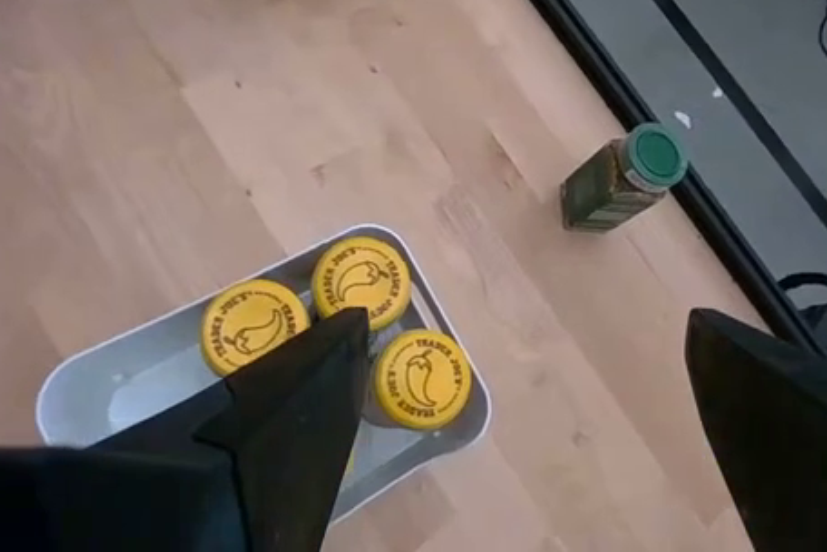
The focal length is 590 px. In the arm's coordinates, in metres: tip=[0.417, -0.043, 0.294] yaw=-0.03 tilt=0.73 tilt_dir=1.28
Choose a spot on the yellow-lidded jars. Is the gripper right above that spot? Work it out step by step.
Yellow-lidded jars: at (361, 276)
Where the gripper would land: (404, 397)
Gap right in the picture ≈ -0.025 m
Gap up in the picture ≈ 0.058 m
Picture right, in the arm's axes = (cos(yaw), sin(yaw)) = (cos(-0.03), sin(-0.03)) = (1.000, -0.030)
Picture up, in the arm's axes = (-sin(yaw), cos(yaw)) = (0.030, 1.000)
Move = gap right × picture right + gap up × picture up = -0.025 × (1.000, -0.030) + 0.058 × (0.030, 1.000) = (-0.023, 0.059) m
New position = tip + move = (0.417, -0.043) + (-0.023, 0.059) = (0.394, 0.016) m
Distance to move = √((-0.023)² + 0.059²) = 0.063 m
Lined up (within 0.02 m)? 0.063 ≥ 0.02, so no
